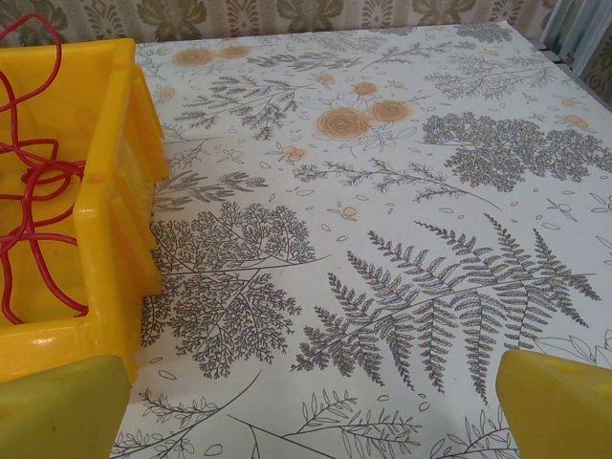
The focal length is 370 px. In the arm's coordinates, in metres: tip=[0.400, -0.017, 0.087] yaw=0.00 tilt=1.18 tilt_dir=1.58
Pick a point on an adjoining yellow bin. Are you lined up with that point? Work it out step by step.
Adjoining yellow bin: at (107, 282)
Going straight down, the gripper lands at: (316, 442)
Offset right in the image ≈ -0.072 m
Offset up in the image ≈ 0.038 m
Image right, in the arm's axes = (cos(yaw), sin(yaw)) = (cos(0.00), sin(0.00)) = (1.000, 0.000)
Image up, in the arm's axes = (-sin(yaw), cos(yaw)) = (0.000, 1.000)
Move = offset right · image right + offset up · image up = -0.072 · (1.000, 0.000) + 0.038 · (0.000, 1.000) = (-0.072, 0.038) m
Goal = tip + move = (0.400, -0.017) + (-0.072, 0.038) = (0.328, 0.021) m
Length of the move = √((-0.072)² + 0.038²) = 0.081 m
Lined up (within 0.02 m)? 0.081 ≥ 0.02, so no
